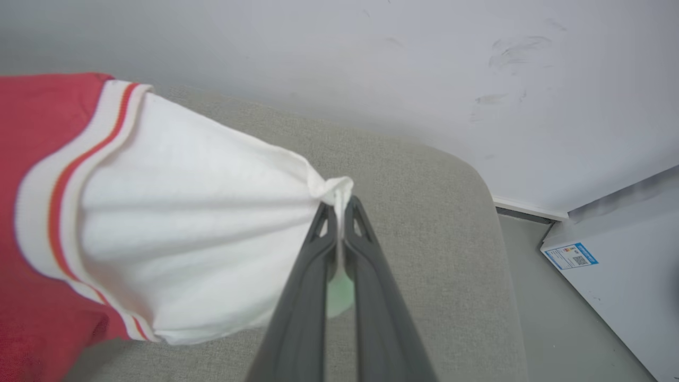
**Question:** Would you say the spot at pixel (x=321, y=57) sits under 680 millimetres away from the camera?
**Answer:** yes

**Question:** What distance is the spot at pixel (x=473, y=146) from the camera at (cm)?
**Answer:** 57.1 centimetres or so.

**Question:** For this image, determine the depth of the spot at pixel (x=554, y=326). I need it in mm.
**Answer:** It's roughly 696 millimetres from the lens.

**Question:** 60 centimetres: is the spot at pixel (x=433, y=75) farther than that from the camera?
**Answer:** no

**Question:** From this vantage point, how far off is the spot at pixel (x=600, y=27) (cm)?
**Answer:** Around 33.9 centimetres.

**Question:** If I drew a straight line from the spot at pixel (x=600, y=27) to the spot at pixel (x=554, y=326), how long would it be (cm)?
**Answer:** 74.5 centimetres

